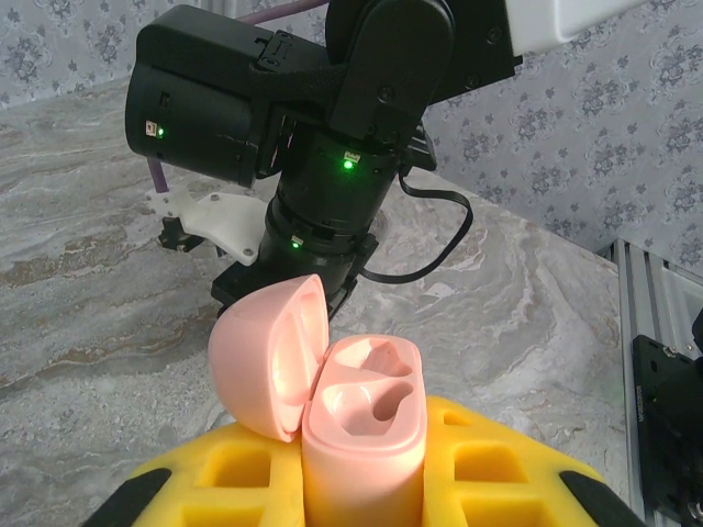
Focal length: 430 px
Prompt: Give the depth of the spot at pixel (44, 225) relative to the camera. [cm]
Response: 37.1

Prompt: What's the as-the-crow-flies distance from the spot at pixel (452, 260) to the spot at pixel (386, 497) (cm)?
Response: 44.2

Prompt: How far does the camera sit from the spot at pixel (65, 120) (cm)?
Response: 48.8

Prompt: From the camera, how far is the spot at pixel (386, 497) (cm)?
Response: 6.2

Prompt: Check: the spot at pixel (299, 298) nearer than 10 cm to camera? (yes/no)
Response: Yes.

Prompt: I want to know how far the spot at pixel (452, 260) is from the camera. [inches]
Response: 19.3

